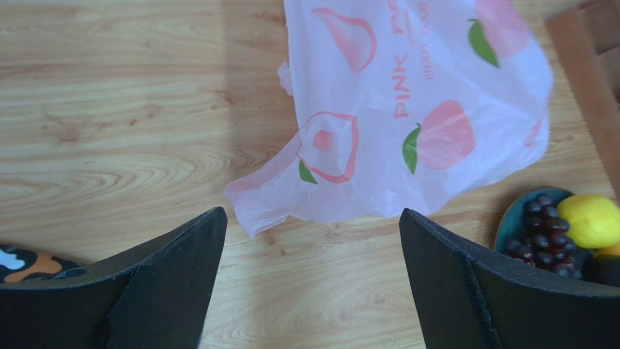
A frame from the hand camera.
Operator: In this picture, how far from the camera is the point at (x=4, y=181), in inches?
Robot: Depth: 13.4 in.
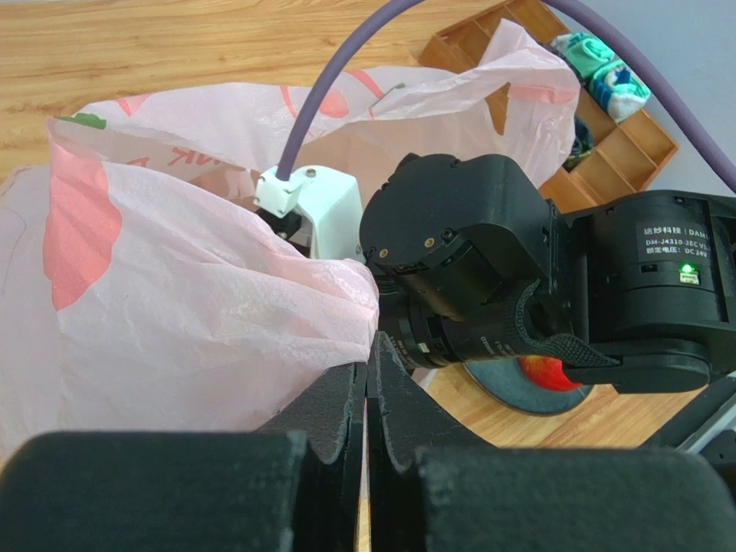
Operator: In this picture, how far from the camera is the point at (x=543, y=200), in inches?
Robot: Depth: 8.3 in.
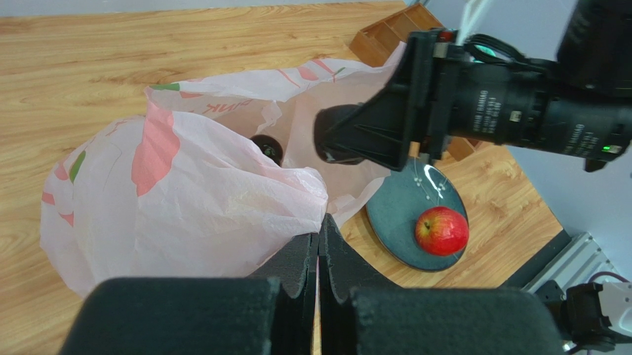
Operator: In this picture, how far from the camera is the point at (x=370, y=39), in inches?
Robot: Depth: 28.6 in.
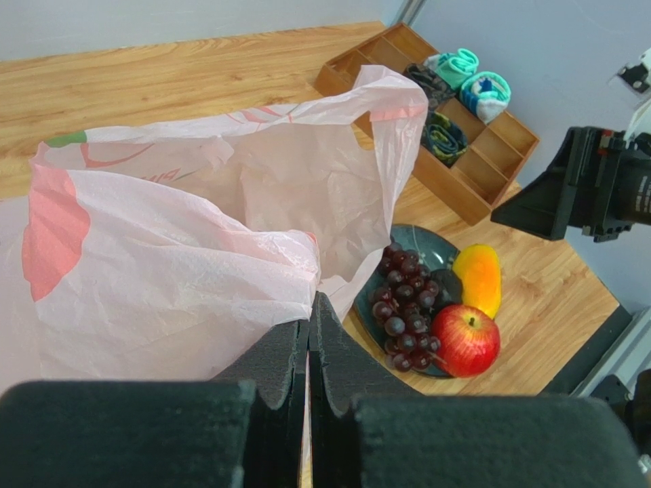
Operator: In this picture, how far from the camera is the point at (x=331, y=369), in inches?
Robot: Depth: 3.4 in.
